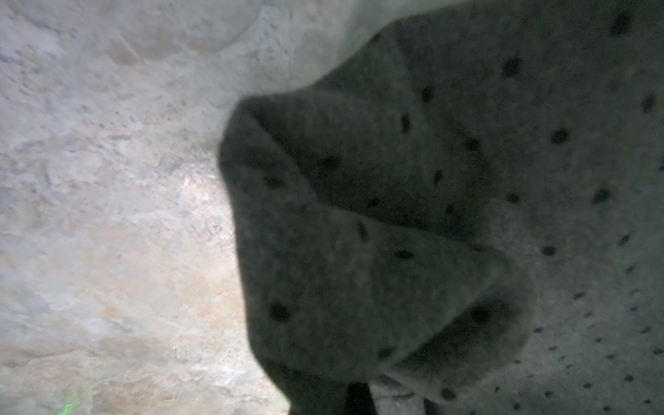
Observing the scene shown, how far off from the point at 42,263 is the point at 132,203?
59mm

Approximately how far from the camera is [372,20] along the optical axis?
7.7cm

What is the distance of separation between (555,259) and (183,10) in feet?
0.509

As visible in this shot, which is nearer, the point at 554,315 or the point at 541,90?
the point at 541,90

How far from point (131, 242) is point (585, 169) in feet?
0.579

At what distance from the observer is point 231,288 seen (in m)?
0.122

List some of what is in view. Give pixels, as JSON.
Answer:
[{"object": "cloth", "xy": [361, 222]}]

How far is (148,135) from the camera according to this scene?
9.0 centimetres

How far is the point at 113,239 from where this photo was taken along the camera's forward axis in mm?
108

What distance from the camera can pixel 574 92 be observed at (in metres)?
0.076

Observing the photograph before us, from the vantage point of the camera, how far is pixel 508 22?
70mm

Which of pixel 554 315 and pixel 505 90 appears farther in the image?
pixel 554 315

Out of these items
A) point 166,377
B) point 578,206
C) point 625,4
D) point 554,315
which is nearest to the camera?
point 625,4

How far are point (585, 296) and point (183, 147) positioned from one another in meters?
0.177

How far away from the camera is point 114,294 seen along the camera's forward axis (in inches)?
4.79

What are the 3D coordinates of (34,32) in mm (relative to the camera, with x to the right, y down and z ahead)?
(-91, -50, 76)

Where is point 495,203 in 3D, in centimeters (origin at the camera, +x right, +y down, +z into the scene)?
(5.8, -0.1, 9.0)

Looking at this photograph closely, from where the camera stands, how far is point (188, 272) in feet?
0.384
